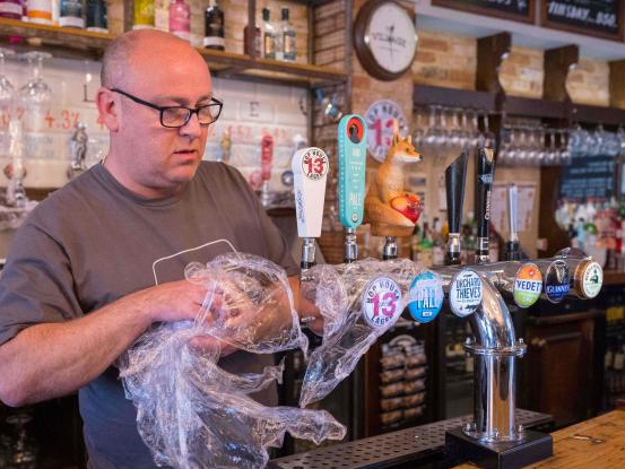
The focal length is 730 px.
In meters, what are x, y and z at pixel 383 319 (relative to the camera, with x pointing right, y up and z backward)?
(0.11, -0.14, -1.15)

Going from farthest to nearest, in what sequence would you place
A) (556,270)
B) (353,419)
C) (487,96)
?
(487,96), (353,419), (556,270)

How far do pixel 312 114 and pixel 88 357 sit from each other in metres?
3.16

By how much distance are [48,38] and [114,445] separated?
2.01 meters

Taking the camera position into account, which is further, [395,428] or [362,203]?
[395,428]

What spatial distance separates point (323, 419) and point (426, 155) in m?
3.79

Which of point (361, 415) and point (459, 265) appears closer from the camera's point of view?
point (459, 265)

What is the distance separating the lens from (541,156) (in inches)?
193

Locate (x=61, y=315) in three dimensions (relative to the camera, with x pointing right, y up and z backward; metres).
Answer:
(-0.45, -0.15, -1.31)

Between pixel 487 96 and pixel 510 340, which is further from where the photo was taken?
pixel 487 96

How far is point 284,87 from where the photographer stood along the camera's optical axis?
13.4 ft

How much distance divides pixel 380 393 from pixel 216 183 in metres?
2.34

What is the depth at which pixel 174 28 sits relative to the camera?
11.1ft

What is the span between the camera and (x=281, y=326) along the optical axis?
116 centimetres

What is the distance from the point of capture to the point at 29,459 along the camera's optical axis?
2.81 meters

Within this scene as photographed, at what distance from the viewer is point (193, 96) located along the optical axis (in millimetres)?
1467

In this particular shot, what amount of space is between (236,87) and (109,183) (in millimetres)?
2452

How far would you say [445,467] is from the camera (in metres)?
1.51

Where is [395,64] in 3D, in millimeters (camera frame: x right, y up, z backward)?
(468, 959, -4136)

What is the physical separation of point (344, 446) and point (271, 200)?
2.51m

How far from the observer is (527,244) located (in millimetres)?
5373

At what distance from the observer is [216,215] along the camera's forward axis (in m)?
1.65

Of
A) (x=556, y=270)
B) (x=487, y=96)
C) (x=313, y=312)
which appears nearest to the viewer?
(x=313, y=312)
